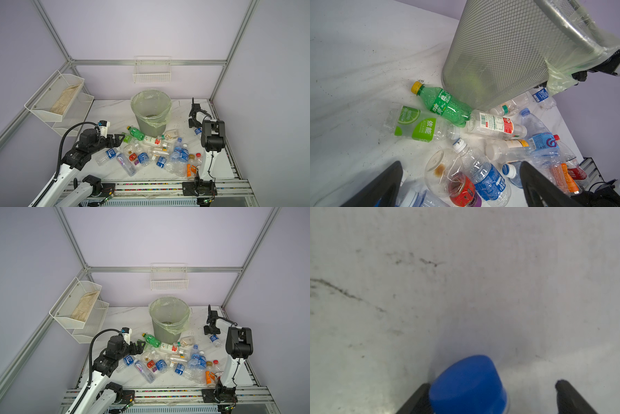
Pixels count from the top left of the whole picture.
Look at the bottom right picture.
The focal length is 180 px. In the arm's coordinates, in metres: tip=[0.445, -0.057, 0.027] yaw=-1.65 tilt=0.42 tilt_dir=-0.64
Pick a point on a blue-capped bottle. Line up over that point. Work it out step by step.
Blue-capped bottle: pixel (469, 400)
Where the gripper would land: (490, 391)
Gap right in the image ≈ -0.013 m
Gap up in the image ≈ 0.010 m (as if seen from straight overhead; perspective puts the point's pixel below the landing spot)
Image right, in the arm's axes = (cos(yaw), sin(yaw)) = (cos(-1.65), sin(-1.65)) = (-0.079, -0.997)
Image up, in the arm's axes = (-sin(yaw), cos(yaw)) = (0.997, -0.079)
Move = gap right × image right + gap up × image up = -0.013 × (-0.079, -0.997) + 0.010 × (0.997, -0.079) = (0.011, 0.012) m
Target = tip + move = (0.445, -0.057) + (0.011, 0.012) = (0.456, -0.045) m
Distance to move = √(0.011² + 0.012²) = 0.016 m
Lined up before the move (within 0.02 m)? 0.016 < 0.02, so yes
